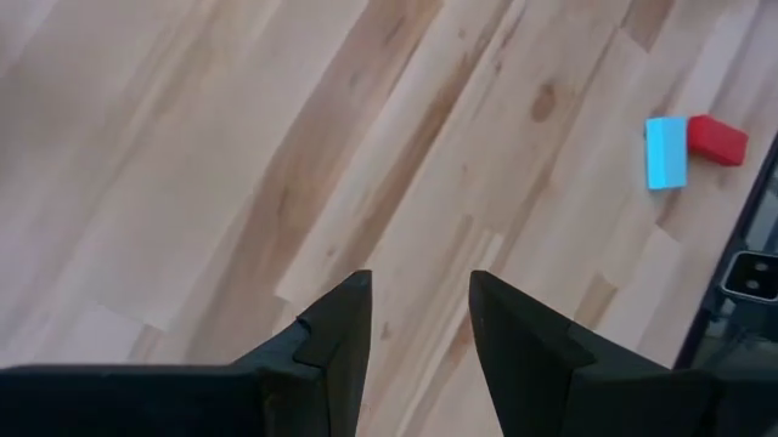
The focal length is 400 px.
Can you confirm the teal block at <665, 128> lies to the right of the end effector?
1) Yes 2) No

1)

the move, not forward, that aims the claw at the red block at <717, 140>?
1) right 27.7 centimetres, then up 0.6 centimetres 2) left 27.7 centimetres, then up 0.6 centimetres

1)

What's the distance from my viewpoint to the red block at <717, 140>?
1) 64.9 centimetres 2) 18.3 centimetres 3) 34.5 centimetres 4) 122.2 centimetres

3)

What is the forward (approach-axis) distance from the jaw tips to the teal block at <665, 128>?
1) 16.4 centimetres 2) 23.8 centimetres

2)

